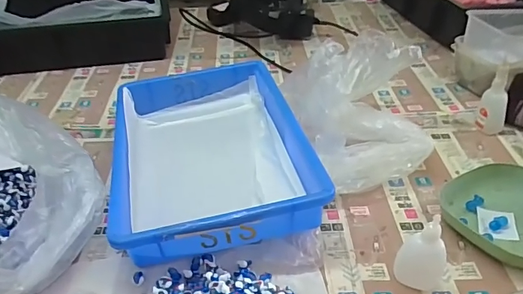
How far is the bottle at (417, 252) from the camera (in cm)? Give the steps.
Opposite edges: (434, 215), (434, 290)
Physical size ≈ 7.6 cm
Apparent size = 290 - 215 = 75 px
Focal length ≈ 430 px
Depth = focal length * physical size / apparent size = 430 * 7.6 / 75 = 43.6 cm
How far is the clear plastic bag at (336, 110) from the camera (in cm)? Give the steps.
Opposite edges: (329, 40), (405, 176)
Physical size ≈ 21.8 cm
Apparent size = sqrt((405 - 329)^2 + (176 - 40)^2) = 156 px
Depth = focal length * physical size / apparent size = 430 * 21.8 / 156 = 60.1 cm
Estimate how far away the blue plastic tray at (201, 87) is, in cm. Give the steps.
Opposite edges: (110, 184), (334, 184)
Physical size ≈ 31.1 cm
Apparent size = 334 - 110 = 224 px
Depth = focal length * physical size / apparent size = 430 * 31.1 / 224 = 59.7 cm
